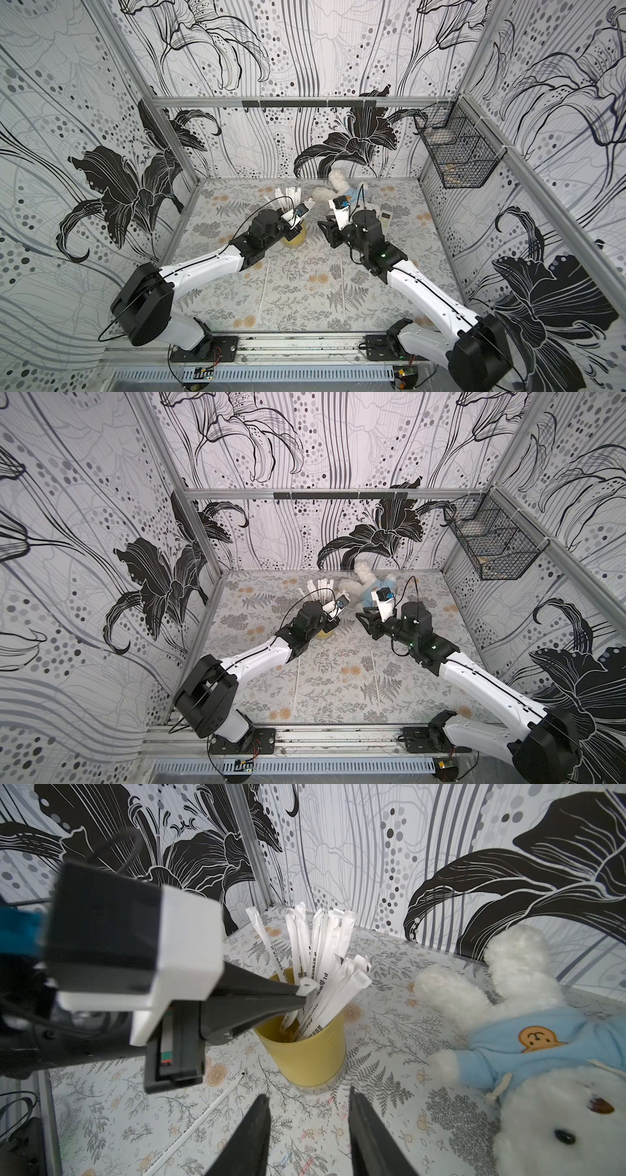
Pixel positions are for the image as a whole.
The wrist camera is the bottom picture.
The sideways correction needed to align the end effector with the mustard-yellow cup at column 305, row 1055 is 0.7 cm to the left.
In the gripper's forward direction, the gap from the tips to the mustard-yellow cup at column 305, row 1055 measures 12.2 cm.
